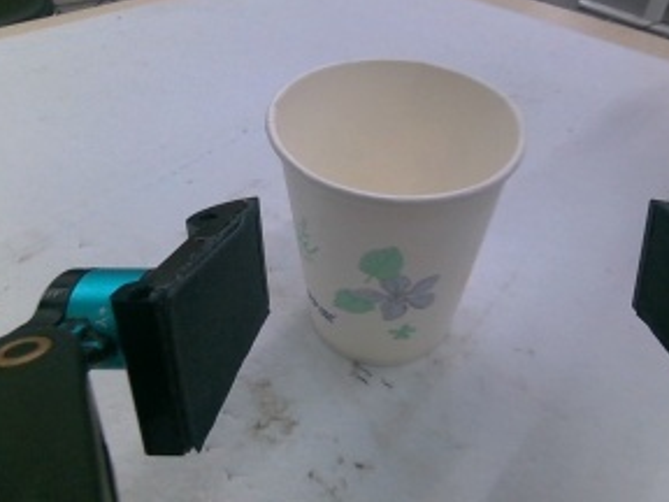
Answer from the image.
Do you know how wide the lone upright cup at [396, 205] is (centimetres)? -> 5.8 cm
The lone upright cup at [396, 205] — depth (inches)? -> 4.5 in
